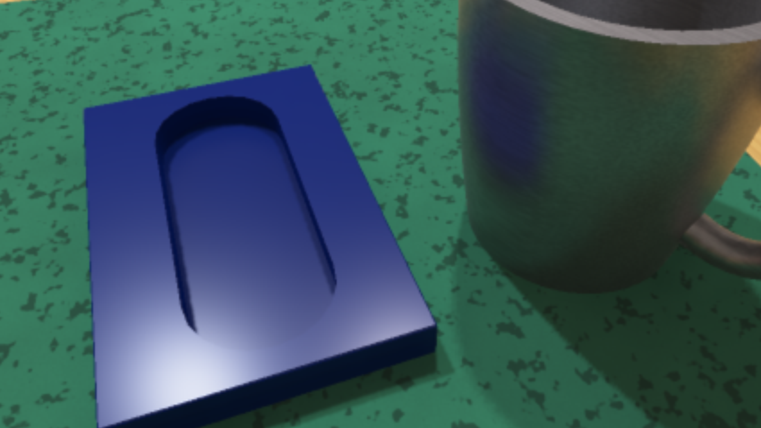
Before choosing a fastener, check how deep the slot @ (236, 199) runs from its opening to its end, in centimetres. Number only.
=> 1.0
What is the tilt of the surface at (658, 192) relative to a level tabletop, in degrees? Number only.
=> 85
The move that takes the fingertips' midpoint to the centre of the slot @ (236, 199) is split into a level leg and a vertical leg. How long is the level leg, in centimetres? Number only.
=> 9.6
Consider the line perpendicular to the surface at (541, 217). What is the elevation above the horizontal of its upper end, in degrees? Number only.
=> 7
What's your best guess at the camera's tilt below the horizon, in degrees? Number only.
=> 45
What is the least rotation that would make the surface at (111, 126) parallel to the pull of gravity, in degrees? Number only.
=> 90
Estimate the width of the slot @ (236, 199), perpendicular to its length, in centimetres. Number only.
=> 4.0
